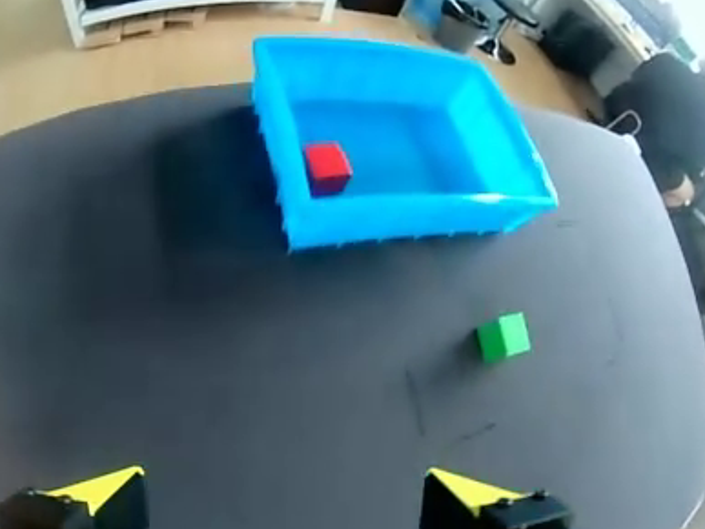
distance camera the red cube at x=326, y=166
Looks like 273 millimeters.
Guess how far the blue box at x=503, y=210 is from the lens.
About 289 millimeters from the camera.
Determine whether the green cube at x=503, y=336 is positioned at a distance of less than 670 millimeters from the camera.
Yep.
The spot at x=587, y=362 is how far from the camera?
339 millimeters, roughly.
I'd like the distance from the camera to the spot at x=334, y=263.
Somewhere near 284 millimeters.
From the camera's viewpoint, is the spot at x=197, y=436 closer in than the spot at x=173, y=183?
Yep.
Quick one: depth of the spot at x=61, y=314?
Estimated at 208 millimeters.
